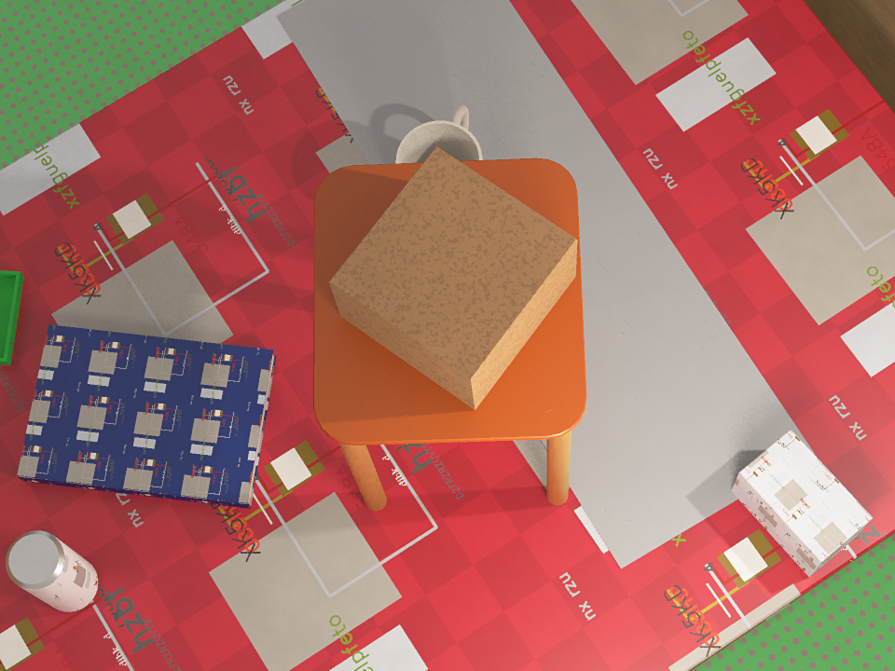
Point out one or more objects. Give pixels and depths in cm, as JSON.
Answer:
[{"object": "can", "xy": [51, 571], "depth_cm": 158.2}, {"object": "book", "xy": [148, 416], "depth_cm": 173.8}]

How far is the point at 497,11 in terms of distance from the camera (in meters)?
1.874

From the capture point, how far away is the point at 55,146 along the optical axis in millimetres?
1855

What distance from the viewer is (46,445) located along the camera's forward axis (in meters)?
1.734

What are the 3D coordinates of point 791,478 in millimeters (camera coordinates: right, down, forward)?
(313, 130, 1627)

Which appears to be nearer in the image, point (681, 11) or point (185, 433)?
point (185, 433)

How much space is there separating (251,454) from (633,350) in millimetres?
385

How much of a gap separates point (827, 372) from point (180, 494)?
0.636 meters

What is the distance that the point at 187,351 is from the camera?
175.6 centimetres

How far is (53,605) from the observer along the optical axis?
1.666 m

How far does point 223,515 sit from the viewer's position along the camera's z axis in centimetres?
172.6

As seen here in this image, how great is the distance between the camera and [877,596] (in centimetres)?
256.5

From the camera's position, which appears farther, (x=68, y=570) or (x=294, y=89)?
(x=294, y=89)

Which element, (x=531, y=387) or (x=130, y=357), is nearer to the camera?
(x=531, y=387)

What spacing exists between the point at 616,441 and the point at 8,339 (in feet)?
1.999

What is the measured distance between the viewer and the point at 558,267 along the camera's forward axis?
4.493 ft

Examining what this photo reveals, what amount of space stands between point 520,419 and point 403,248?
167mm

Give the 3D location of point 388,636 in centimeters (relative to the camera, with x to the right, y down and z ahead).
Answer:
(-5.6, 28.4, 168.2)
